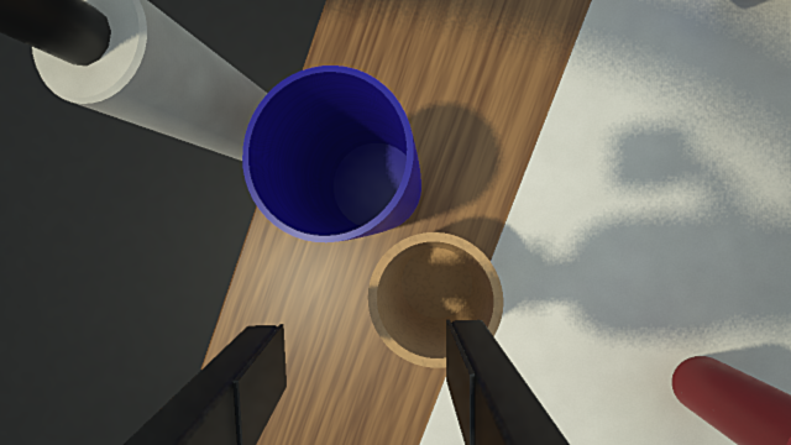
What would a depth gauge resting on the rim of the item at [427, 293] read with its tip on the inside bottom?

51 mm

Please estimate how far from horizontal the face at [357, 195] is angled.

0 degrees

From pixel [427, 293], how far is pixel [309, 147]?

109 mm

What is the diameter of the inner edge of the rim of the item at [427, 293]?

54 mm

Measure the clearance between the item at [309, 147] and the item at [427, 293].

9 mm

